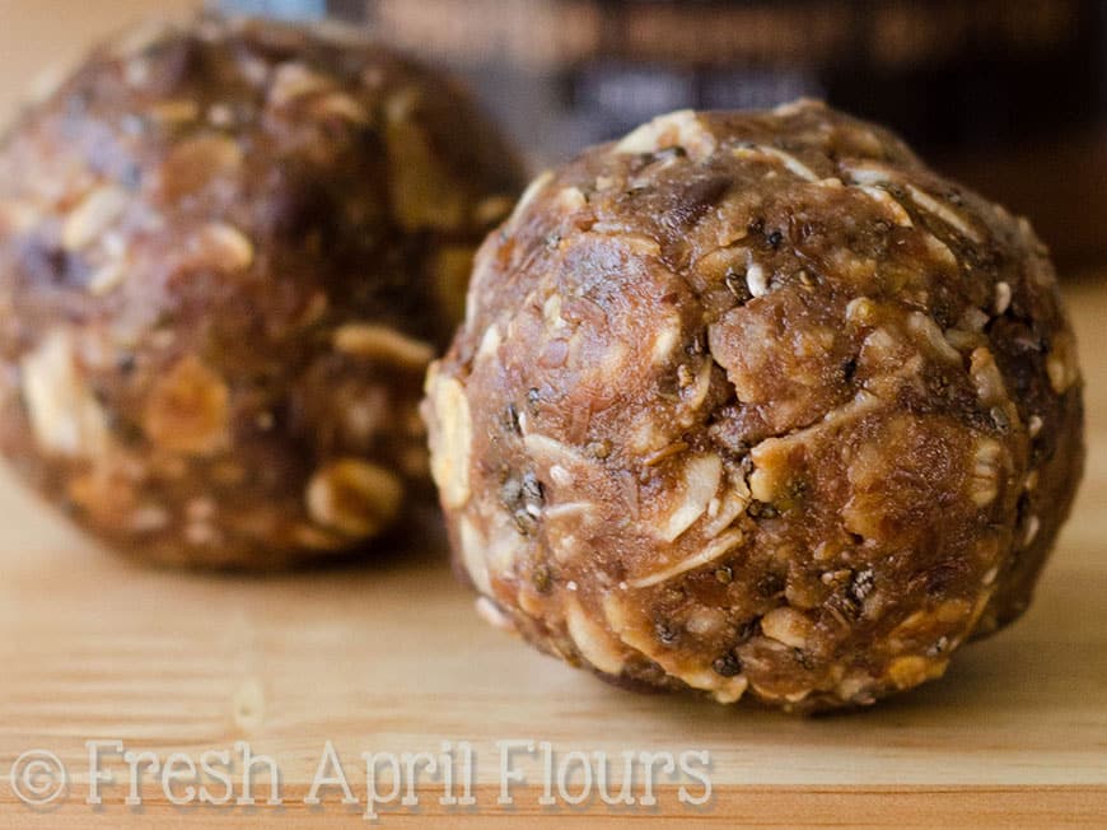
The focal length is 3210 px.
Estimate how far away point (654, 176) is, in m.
0.188
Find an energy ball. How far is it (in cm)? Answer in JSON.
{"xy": [758, 415], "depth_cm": 18.0}
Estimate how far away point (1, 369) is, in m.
0.206
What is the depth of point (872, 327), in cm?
18.1
